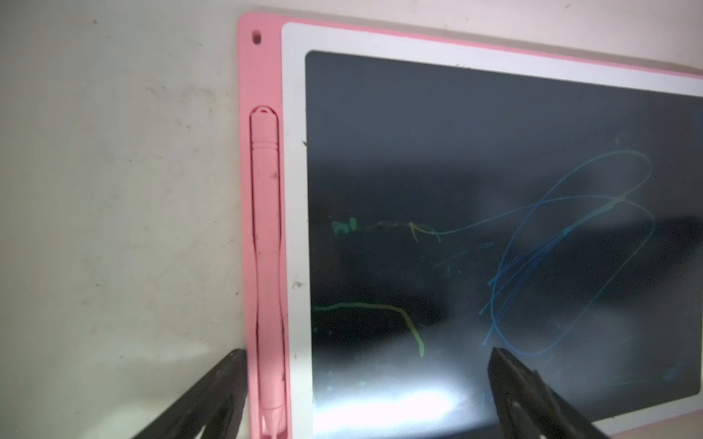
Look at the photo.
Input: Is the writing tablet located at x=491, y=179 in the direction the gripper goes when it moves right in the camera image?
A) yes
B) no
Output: A
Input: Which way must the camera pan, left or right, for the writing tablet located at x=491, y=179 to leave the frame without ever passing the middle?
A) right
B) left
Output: B
